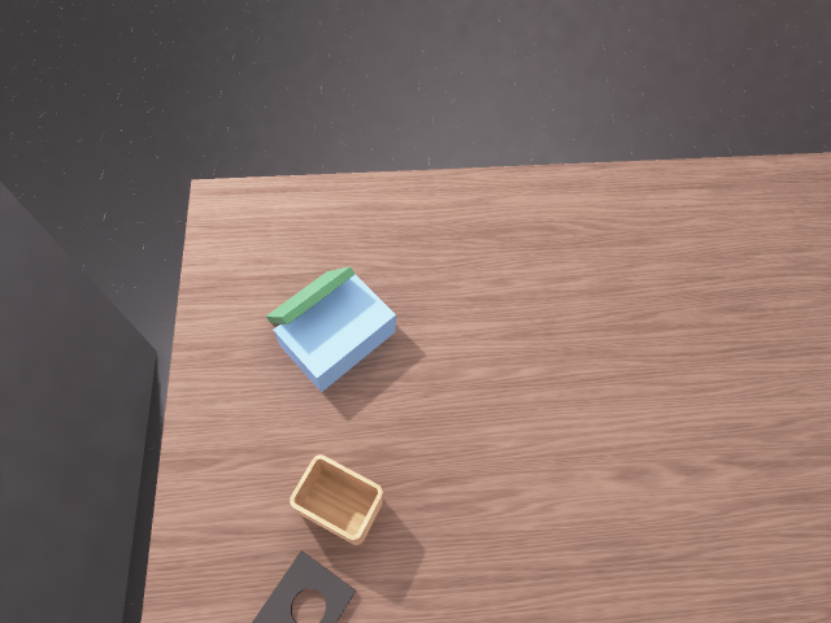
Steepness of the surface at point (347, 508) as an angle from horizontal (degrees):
0
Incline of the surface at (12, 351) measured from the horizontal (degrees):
90
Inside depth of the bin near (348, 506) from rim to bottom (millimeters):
60
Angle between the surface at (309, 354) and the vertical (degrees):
89
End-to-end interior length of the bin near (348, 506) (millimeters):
82
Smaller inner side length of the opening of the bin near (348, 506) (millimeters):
56
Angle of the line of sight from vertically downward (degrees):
27
